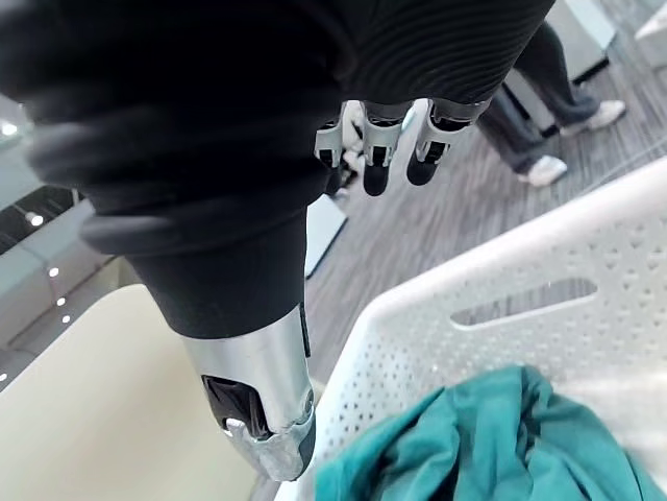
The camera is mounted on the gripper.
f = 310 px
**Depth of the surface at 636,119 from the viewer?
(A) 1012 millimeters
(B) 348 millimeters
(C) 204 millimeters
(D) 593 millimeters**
(A)

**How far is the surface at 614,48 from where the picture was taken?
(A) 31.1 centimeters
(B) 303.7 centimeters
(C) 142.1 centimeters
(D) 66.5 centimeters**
(C)

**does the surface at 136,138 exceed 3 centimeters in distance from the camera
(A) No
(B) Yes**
(B)

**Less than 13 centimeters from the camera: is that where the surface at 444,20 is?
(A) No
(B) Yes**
(B)

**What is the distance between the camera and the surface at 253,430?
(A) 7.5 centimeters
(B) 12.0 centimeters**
(A)

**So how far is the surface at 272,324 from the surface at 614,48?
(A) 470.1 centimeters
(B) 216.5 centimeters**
(B)

